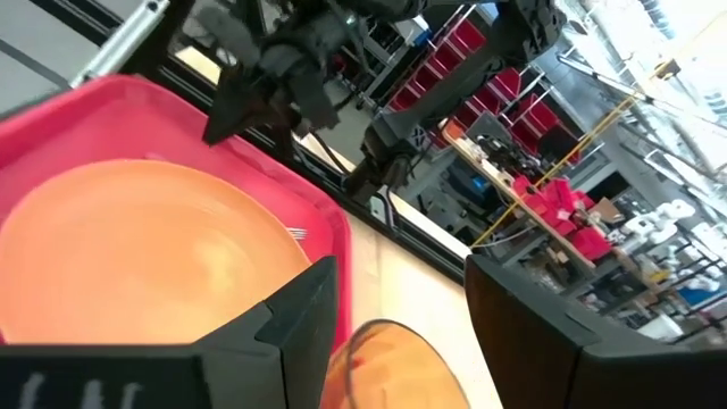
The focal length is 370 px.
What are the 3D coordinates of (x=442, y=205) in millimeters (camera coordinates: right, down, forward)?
(751, -18, 3543)

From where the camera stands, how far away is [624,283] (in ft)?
10.192

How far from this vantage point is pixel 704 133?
395.2 cm

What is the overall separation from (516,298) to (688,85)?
508.4 cm

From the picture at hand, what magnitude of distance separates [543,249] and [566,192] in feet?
5.369

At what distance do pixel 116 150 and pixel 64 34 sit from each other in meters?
0.231

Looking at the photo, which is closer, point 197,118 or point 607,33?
point 197,118

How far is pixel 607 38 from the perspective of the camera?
12.491 feet

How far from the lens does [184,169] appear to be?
0.359 m

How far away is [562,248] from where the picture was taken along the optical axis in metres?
2.718

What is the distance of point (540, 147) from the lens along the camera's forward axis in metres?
3.983

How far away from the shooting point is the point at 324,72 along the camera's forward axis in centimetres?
38.1

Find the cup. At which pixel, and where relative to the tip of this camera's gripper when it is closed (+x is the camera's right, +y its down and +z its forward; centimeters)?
[392, 364], offset (0.6, 7.5, 10.7)

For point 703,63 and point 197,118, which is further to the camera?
point 703,63

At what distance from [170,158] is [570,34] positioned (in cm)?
471.0

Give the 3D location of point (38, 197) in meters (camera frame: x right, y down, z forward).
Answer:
(-0.222, -0.007, 0.246)

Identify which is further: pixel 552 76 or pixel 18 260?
pixel 552 76

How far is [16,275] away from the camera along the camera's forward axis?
21.4 cm
